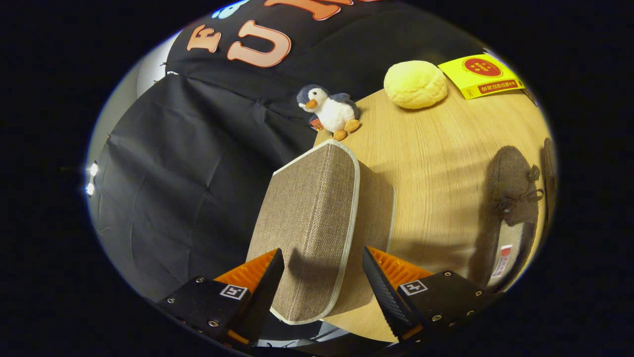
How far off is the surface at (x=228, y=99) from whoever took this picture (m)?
Close to 0.730 m.

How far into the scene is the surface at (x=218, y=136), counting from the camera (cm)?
It's about 72.8 cm away.

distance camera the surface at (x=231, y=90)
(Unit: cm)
About 71.7 cm from the camera.

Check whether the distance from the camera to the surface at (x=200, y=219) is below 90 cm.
yes

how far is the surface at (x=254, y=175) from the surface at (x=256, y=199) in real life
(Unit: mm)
Roughly 148 mm in a straight line.

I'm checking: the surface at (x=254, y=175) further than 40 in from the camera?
no

